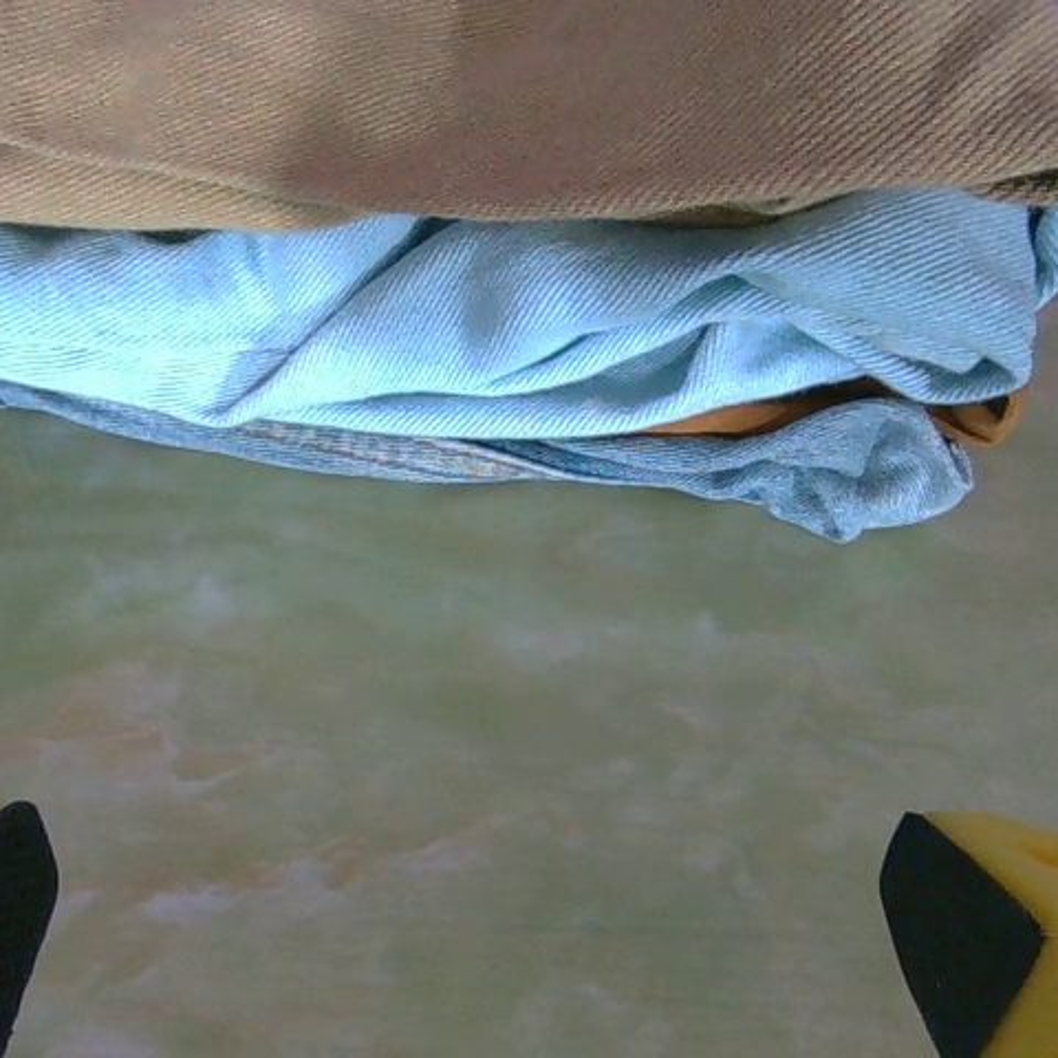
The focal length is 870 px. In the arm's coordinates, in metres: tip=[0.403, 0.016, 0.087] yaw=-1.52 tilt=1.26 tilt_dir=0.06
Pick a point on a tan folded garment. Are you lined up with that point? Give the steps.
Tan folded garment: at (417, 100)
Where the gripper would land, going straight down: (477, 989)
Offset right in the picture ~ -0.009 m
Offset up in the picture ~ 0.110 m
Picture right, in the arm's axes = (cos(yaw), sin(yaw)) = (cos(-1.52), sin(-1.52)) = (0.051, -0.999)
Picture up, in the arm's axes = (-sin(yaw), cos(yaw)) = (0.999, 0.051)
Move = offset right * picture right + offset up * picture up = -0.009 * (0.051, -0.999) + 0.110 * (0.999, 0.051) = (0.109, 0.015) m
New position = tip + move = (0.403, 0.016) + (0.109, 0.015) = (0.512, 0.031) m
Length of the move = sqrt(0.109**2 + 0.015**2) = 0.110 m
Lined up (within 0.02 m)? 0.110 >= 0.02, so no
